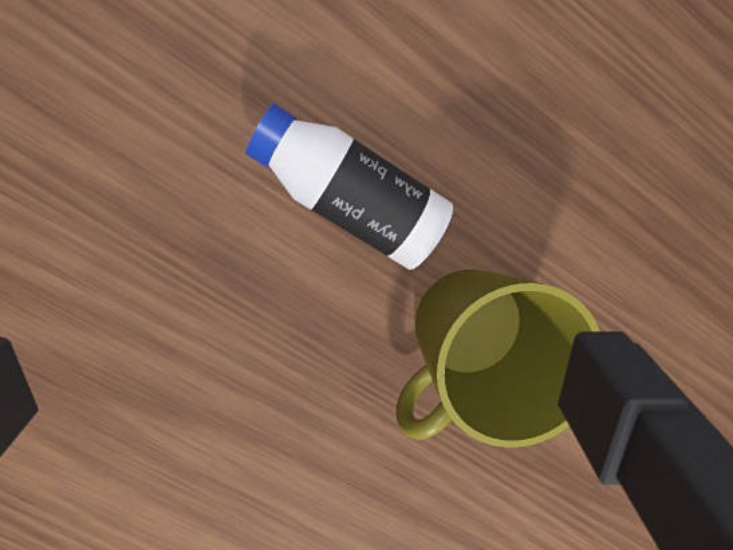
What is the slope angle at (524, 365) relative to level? 84 deg
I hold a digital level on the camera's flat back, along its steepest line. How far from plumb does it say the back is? 77 deg
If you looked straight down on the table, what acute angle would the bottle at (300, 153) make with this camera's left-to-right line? 32 deg
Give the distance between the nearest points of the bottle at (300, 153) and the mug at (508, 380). 0.02 m
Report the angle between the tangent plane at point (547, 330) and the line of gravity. 6 deg
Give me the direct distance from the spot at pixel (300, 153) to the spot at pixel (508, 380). 0.18 m
